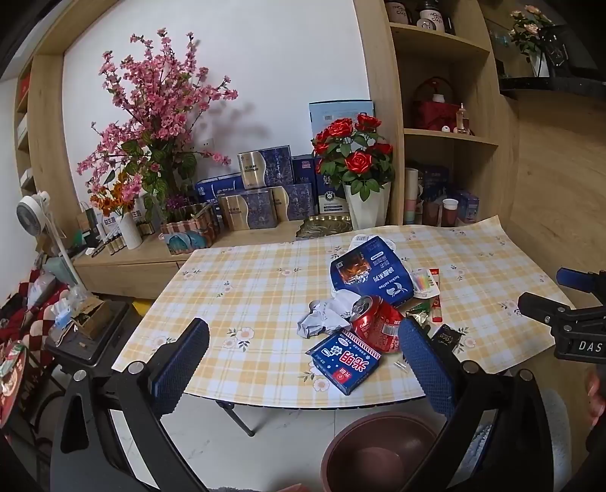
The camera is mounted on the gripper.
<question>Which is closer to the camera if you compare the surface at 299,217 and the surface at 273,391?</question>
<answer>the surface at 273,391</answer>
<question>How far does the surface at 153,133 sit from the small blue carton @ 344,359? No need to be exact. Spell it out.</question>
<answer>one hundred six centimetres</answer>
<question>please estimate depth for the surface at 201,196
No need to be exact. Spell it out.</question>
<answer>one hundred five centimetres</answer>
<question>Could you estimate how far the small blue carton @ 344,359 is from the camera? No need to be exact. Spell it out.</question>
<answer>thirty-three centimetres</answer>
<question>Now find how far the surface at 299,217 is from the surface at 330,229. No need to be exact. Spell it out.</question>
<answer>seventeen centimetres</answer>
<question>How distant is the surface at 273,391 from the surface at 201,196? No need to be exact. Spell it out.</question>
<answer>ninety-eight centimetres</answer>
